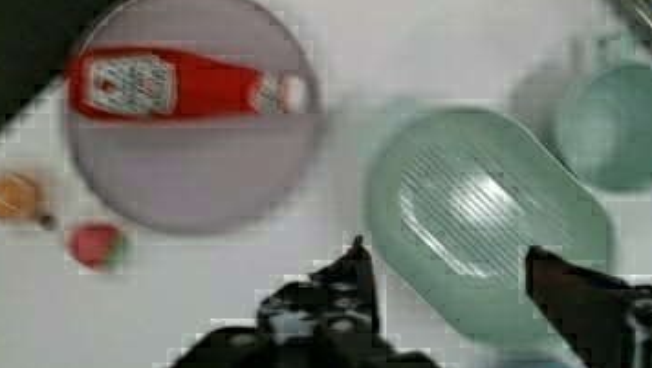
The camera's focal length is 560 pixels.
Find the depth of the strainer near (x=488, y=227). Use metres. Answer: 0.530 metres
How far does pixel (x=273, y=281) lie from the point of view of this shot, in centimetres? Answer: 57.0 centimetres
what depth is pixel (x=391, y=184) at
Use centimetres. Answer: 53.1 centimetres
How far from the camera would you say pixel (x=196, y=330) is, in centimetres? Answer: 57.2 centimetres
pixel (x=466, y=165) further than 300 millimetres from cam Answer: yes
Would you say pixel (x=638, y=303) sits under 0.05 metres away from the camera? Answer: no
